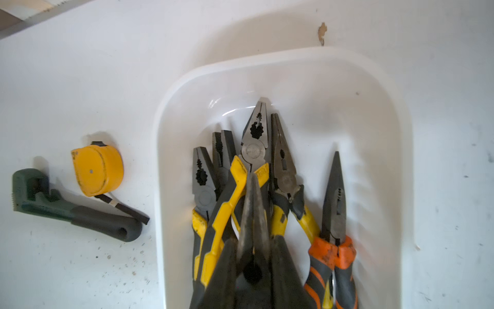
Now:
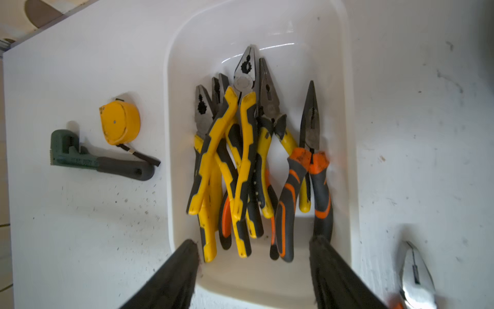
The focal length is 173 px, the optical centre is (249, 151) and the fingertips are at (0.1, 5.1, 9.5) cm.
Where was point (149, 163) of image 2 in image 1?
[135, 220]
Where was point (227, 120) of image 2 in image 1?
[235, 202]
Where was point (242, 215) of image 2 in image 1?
out of view
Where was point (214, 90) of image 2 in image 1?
[216, 150]
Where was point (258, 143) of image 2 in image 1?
[272, 226]
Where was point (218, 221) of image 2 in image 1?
out of view
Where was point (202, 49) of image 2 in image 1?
[201, 103]
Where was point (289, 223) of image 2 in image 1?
out of view
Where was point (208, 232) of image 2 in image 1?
out of view
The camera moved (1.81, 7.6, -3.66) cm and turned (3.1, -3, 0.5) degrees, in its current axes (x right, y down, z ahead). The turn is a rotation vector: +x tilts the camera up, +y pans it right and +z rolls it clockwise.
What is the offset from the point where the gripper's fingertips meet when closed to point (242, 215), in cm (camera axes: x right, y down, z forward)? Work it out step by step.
Same point in image 1: out of view, so can't triangulate
Estimated depth ≈ 16.3 cm
Right of the camera ≈ -0.6 cm
Down from the camera ≈ 5.6 cm
From the fingertips = (right, down, depth) − fingertips = (-0.6, 5.6, 16.3) − (0.1, 5.1, 9.5) = (-0.7, 0.5, 6.8) cm
Between the fingers? no
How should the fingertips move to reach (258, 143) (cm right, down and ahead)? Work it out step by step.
Same point in image 1: (272, 226)
Lens distortion: small
Corrected for the turn = (272, 226) rotated by (-3.1, 3, -0.5) degrees = (283, 238)
Parallax in y = 238 − 143 = 95 px
Pixels from centre = 238 − 151 = 87 px
Depth = (focal length × move down − pixels from centre × move ahead) / parallax = (173 × 7.6 − 87 × (-3.66)) / 95 = (1314.8 − (-318.42)) / 95 = 1633.22 / 95 = 17.2 cm
Right of the camera = (x − centre x) × depth / focal length = (258 − 249) × 17.2 / 173 = 0.9 cm
Down from the camera = (y − centre y) × depth / focal length = (143 − 151) × 17.2 / 173 = -0.8 cm
From the fingertips = (right, down, depth) − fingertips = (0.9, -0.8, 17.2) − (0.1, 5.1, 9.5) = (0.8, -5.9, 7.7) cm
Between the fingers? no
